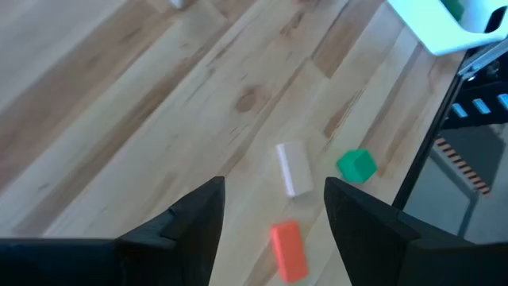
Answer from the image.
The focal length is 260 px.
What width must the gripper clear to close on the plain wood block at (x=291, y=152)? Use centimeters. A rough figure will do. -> About 3 centimeters.
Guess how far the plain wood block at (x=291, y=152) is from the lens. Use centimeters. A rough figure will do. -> About 30 centimeters.
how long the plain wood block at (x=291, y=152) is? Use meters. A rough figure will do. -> About 0.06 meters.
